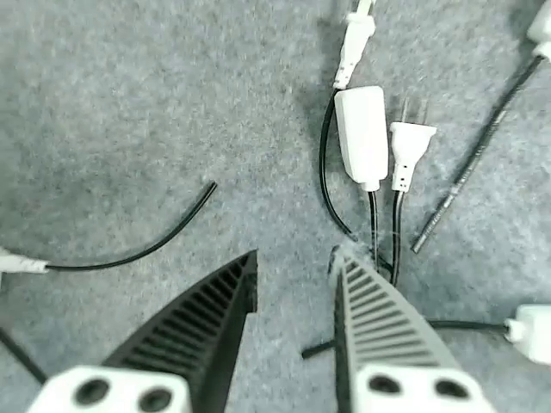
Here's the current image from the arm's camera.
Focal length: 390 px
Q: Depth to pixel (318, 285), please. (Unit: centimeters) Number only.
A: 23.7
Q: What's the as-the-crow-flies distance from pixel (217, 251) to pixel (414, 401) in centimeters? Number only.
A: 18.3
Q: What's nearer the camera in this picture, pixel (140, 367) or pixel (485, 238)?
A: pixel (140, 367)
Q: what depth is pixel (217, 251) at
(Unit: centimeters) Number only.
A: 24.1
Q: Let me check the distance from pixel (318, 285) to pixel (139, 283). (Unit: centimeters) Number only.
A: 11.3
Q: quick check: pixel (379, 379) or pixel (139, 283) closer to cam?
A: pixel (379, 379)
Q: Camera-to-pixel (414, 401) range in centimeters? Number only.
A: 6.8
